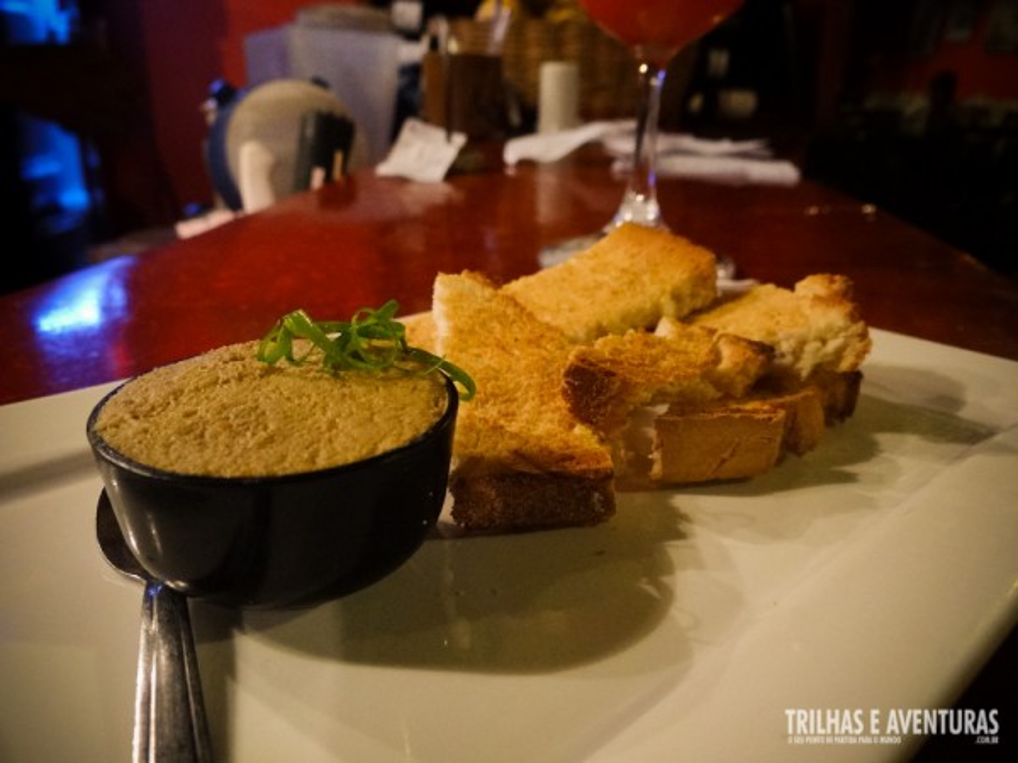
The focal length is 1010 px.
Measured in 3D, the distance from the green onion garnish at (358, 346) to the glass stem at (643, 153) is 281 millimetres.
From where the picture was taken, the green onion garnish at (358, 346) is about 228 millimetres away.
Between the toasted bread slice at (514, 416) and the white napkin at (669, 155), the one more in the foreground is the toasted bread slice.
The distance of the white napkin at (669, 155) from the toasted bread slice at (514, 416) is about 512 millimetres.
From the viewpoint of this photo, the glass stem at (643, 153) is 472 millimetres away.
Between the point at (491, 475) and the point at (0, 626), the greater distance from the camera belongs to the point at (491, 475).
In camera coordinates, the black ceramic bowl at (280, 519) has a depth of 194 millimetres.
